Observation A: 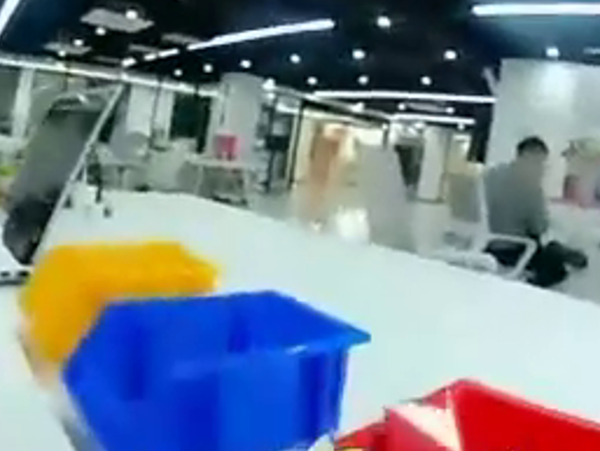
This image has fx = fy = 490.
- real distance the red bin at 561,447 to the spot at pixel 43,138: 84.2 cm
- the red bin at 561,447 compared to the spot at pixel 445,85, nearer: the red bin at 561,447
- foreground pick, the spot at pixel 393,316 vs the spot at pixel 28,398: the spot at pixel 28,398
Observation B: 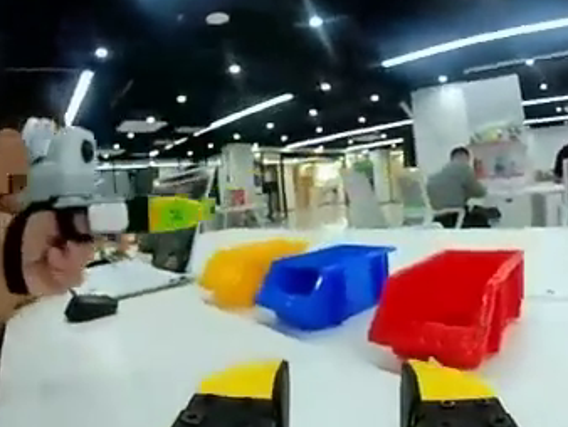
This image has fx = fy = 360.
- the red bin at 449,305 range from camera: 39.3 cm
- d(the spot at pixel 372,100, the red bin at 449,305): 493.6 cm
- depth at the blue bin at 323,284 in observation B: 41.7 cm
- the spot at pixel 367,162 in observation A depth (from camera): 130.3 cm
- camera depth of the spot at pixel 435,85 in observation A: 468.7 cm
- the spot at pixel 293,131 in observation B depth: 525.7 cm
